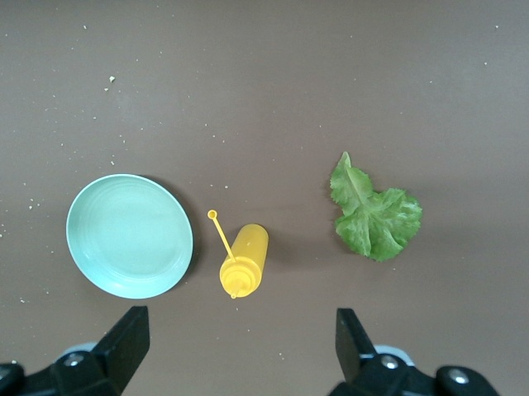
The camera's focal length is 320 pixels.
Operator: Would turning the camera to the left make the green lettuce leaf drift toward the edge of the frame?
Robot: yes
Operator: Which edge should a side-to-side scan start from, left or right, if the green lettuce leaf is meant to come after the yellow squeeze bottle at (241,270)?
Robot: left
